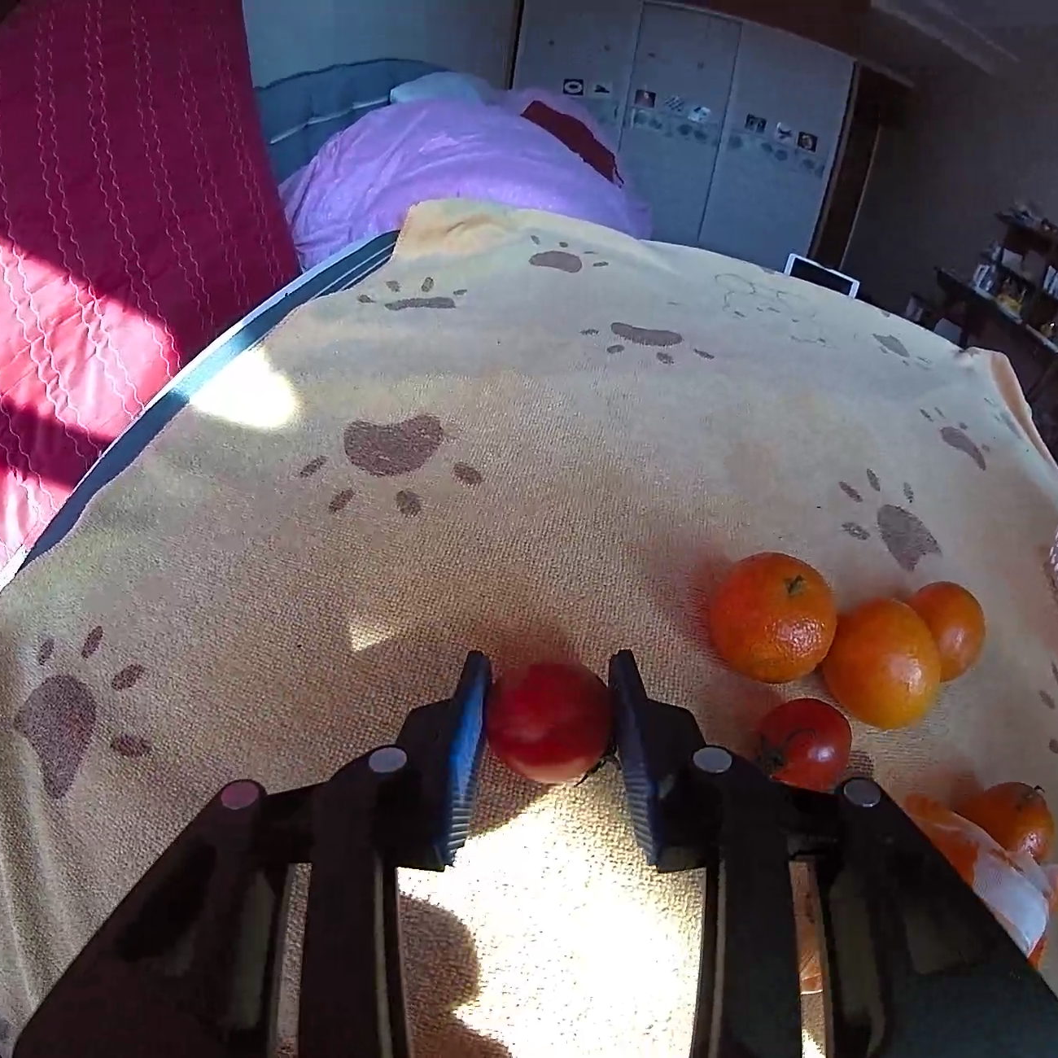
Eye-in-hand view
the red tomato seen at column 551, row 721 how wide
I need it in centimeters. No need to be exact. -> My estimate is 3 centimeters.
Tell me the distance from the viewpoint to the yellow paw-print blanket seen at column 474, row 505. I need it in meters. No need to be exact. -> I'd say 0.18 meters.
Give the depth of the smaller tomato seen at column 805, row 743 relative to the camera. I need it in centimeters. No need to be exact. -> Maybe 11 centimeters.
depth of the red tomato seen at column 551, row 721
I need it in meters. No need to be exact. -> Estimated at 0.10 meters.
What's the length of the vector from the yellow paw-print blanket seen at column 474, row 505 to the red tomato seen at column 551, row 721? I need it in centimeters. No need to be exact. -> Approximately 10 centimeters.
